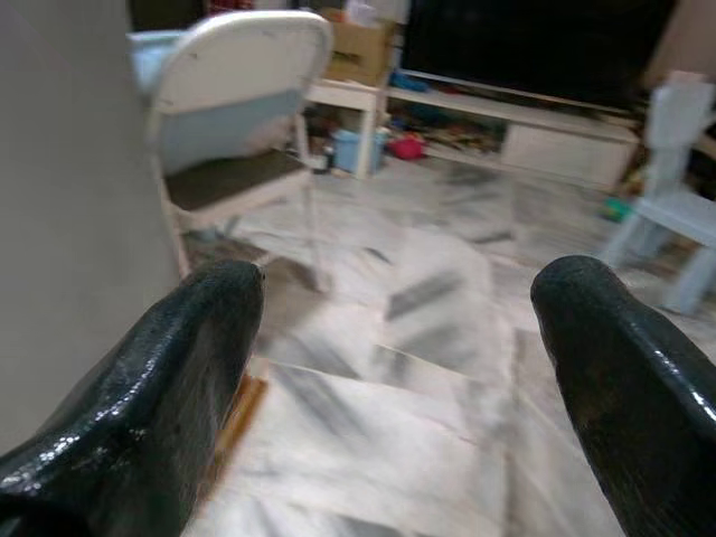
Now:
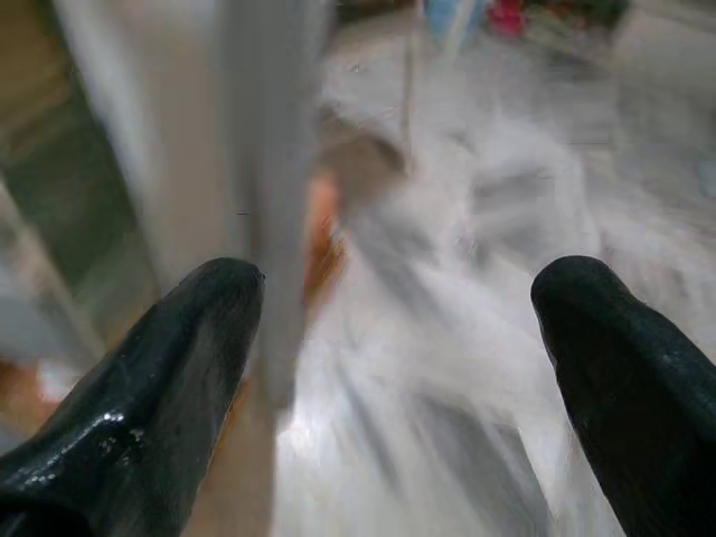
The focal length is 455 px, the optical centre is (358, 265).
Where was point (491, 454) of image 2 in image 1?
out of view
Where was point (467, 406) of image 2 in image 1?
[392, 520]
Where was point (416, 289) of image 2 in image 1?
[335, 404]
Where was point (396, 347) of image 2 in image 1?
[316, 468]
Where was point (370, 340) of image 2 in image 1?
[290, 465]
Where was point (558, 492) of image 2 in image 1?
out of view
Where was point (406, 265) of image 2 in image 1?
[325, 381]
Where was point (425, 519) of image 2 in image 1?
out of view
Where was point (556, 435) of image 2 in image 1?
out of view
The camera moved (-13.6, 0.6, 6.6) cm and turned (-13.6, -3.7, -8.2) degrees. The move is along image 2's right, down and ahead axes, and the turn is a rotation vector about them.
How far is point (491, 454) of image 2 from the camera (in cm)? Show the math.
In image 1: out of view, so can't triangulate
Depth by eye ≈ 79.8 cm
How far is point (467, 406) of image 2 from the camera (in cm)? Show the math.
In image 1: (392, 520)
Lens distortion: small
Without the rotation = (392, 520) rotated by (13.6, 3.7, 8.2) degrees = (391, 398)
Disparity in x = 391 - 467 = -76 px
Pixels from centre = 391 - 358 = 33 px
Depth = (focal length · move right - pixels from centre · move ahead) / disparity = (455 · (-13.6) - 33 · 6.6) / (-76) = (-6188 - 217.8) / (-76) = -6405.8 / (-76) = 84.3 cm
